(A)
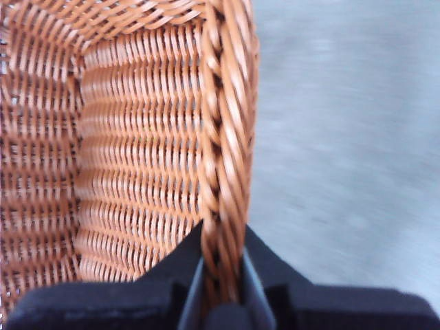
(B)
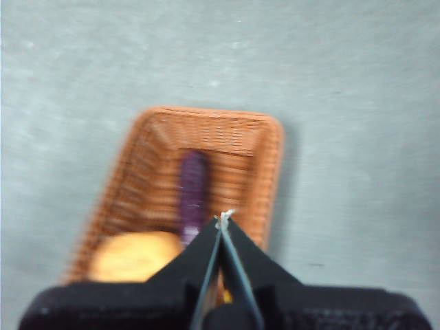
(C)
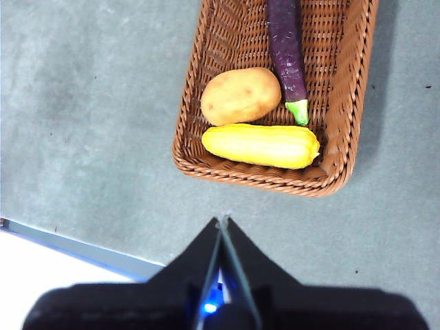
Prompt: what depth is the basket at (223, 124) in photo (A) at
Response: 3.7 inches

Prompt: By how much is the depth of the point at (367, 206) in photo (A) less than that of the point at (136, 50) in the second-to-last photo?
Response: 10.5 inches

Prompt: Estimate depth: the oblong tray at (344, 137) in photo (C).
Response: 11.2 inches

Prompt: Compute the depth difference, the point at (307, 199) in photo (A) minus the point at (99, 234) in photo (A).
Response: 2.4 inches

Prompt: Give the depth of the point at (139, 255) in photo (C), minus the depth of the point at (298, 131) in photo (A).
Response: 4.5 inches

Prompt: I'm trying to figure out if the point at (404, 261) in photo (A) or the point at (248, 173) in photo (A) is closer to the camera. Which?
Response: The point at (248, 173) in photo (A)

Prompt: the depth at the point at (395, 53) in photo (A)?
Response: 11.5 inches

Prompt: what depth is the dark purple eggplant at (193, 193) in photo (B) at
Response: 14.2 inches

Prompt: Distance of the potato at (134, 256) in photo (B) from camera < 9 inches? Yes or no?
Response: No

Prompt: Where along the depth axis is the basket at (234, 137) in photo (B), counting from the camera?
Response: 15.7 inches

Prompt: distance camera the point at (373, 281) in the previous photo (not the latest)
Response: 13.2 inches

